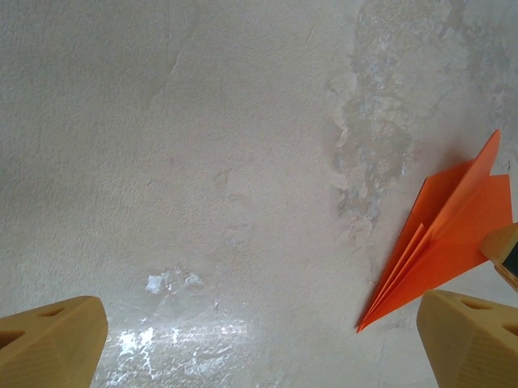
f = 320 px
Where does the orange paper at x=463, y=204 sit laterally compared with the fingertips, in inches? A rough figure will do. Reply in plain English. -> 7 inches right, approximately.
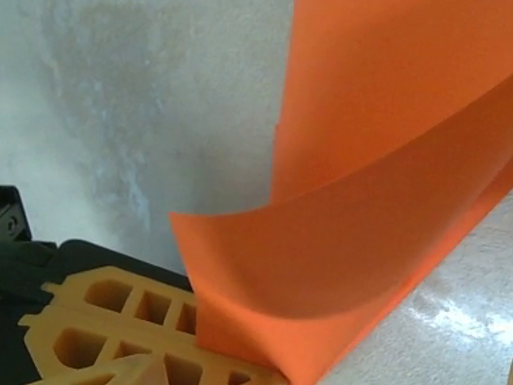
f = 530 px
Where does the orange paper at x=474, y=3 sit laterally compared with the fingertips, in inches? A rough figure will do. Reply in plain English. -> 1 inch right, approximately.
